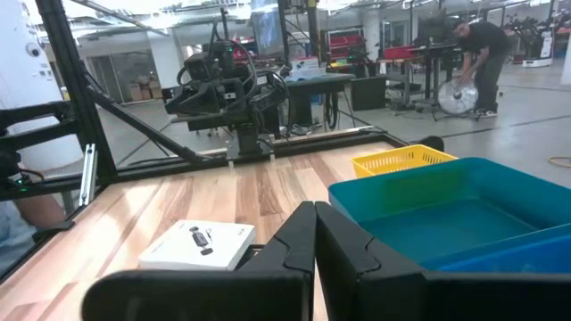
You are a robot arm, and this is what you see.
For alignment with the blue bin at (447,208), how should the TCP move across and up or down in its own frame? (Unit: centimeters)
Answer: Right: 23.6cm / down: 16.5cm.
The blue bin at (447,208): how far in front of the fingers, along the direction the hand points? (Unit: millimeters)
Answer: 297mm.
